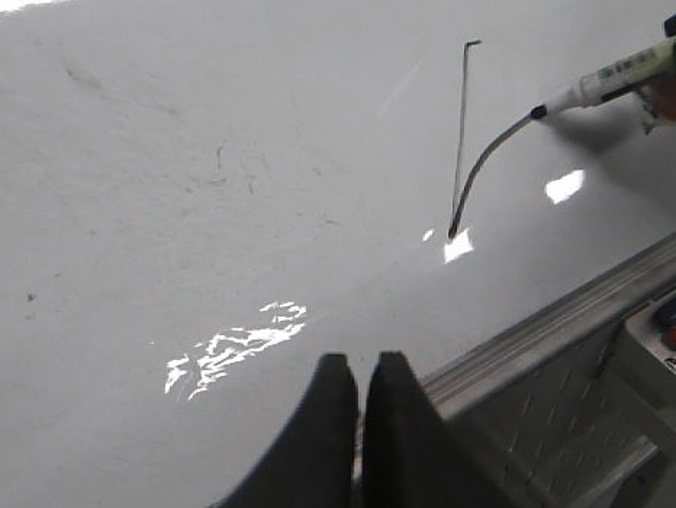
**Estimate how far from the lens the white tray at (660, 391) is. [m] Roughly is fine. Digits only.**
0.48

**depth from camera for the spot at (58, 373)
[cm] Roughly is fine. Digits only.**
22

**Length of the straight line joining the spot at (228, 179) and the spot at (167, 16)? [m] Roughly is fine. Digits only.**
0.06

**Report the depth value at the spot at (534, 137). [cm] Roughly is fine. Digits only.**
31

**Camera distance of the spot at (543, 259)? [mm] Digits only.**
301

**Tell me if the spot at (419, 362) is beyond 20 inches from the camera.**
no

